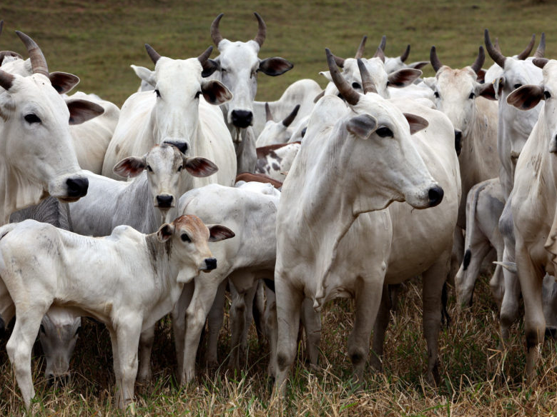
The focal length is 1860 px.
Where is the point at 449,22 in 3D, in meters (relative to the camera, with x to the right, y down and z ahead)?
(5.99, -6.53, 65.38)

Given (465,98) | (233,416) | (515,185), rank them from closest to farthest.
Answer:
(233,416) < (515,185) < (465,98)

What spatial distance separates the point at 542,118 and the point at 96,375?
3.25 metres

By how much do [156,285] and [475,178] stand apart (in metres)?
6.04

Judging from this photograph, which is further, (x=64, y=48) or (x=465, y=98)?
(x=64, y=48)

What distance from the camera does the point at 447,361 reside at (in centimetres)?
1224

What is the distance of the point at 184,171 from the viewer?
506 inches

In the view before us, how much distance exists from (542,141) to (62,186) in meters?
2.77

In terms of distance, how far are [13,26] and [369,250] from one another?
5520cm

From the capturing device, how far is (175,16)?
7071 centimetres

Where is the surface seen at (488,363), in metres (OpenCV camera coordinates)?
(1.27, 0.94, 11.28)

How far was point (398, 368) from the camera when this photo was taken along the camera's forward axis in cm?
1204

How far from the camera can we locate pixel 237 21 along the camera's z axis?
223ft

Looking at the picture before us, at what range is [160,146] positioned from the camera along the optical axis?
1198cm

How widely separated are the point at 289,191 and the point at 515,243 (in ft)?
4.86

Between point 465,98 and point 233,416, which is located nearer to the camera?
point 233,416

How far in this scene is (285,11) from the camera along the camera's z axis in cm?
7267

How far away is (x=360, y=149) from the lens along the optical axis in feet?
31.8

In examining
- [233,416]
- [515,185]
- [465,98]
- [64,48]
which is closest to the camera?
[233,416]

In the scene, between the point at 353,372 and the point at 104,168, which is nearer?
the point at 353,372

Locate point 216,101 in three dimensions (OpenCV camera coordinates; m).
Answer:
(-0.47, -0.81, 14.03)

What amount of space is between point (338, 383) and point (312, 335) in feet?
5.04

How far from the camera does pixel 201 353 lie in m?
13.1
